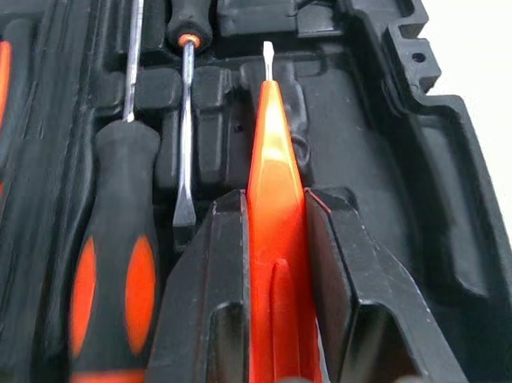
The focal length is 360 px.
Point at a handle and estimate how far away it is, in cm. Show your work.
Pixel: (116, 287)
Edge pixels: (81, 256), (158, 267)
Span in the image = √((158 − 81)² + (267 − 256)²) = 78 px
True span ≈ 2.3 cm
Distance = focal length × true span / span in the image = 360 × 2.3 / 78 = 10.6 cm
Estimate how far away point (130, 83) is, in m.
0.139
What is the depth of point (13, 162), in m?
0.118
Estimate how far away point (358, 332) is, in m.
0.061
